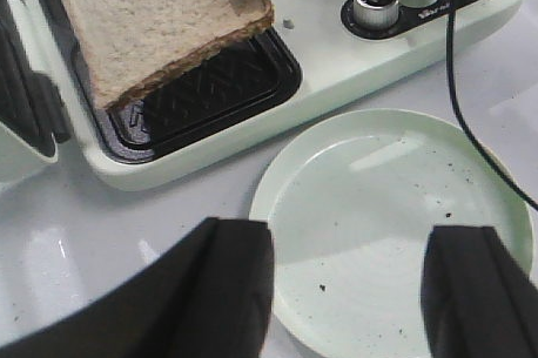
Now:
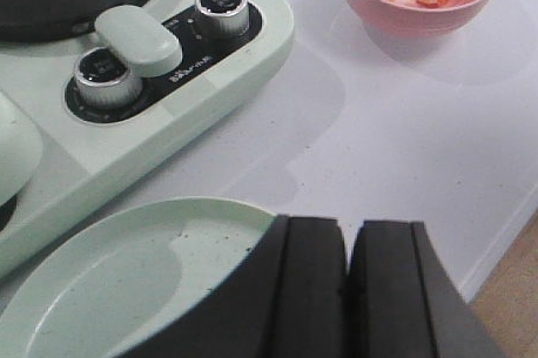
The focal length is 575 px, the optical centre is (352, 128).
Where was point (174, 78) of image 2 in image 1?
[422, 15]
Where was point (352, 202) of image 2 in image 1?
out of view
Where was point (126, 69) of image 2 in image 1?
out of view
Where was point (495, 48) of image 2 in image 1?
out of view
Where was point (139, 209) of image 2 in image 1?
[374, 112]
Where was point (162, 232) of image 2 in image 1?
[386, 135]
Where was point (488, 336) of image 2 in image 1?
on the gripper
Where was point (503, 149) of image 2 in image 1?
out of view
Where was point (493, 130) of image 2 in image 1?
out of view
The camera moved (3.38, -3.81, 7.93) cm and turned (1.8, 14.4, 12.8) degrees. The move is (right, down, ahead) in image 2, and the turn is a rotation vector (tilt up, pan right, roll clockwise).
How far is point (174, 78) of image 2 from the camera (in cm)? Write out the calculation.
Same point in image 1: (422, 15)
Lens distortion: small
Corrected for the turn = (422, 15) rotated by (-1.8, -14.4, -12.8) degrees = (253, 36)
Shift in x = 253 - 174 = 79 px
Pixels from centre = 253 - 352 = -99 px
Depth = (focal length × move right - pixels from centre × move ahead) / shift = (575 × 3.38 - (-99) × 7.93) / 79 = (1943.5 - (-785.07)) / 79 = 2728.57 / 79 = 34.5 cm
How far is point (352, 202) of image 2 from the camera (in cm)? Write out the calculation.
Same point in image 1: out of view, so can't triangulate
Depth ≈ 37.9 cm
